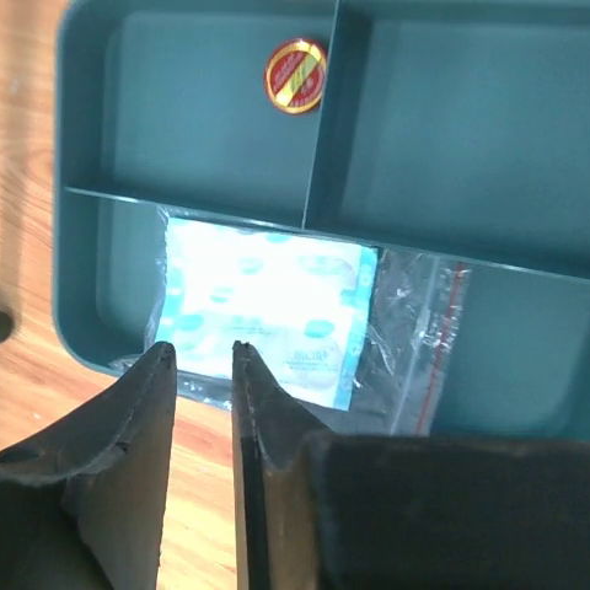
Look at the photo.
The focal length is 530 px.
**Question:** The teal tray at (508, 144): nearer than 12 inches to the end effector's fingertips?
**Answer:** yes

